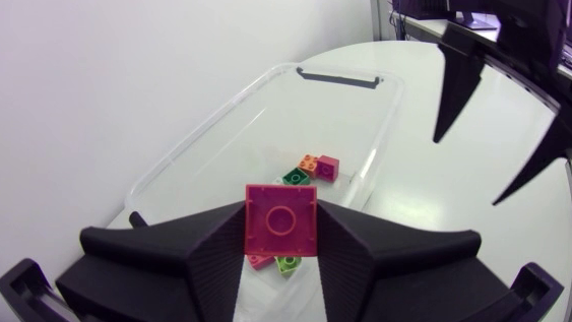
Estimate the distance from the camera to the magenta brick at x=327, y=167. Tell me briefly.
0.355 meters from the camera.
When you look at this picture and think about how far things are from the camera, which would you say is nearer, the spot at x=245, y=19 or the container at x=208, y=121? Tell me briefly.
Should be the container at x=208, y=121.
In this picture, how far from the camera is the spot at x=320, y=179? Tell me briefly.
Its depth is about 0.377 meters.
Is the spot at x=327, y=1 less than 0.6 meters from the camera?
no
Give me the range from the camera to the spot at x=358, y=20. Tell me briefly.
I'd say 1.036 meters.
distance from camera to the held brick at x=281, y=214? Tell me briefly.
The camera is 0.101 meters from the held brick at x=281, y=214.
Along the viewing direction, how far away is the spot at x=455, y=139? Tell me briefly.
Around 0.364 meters.
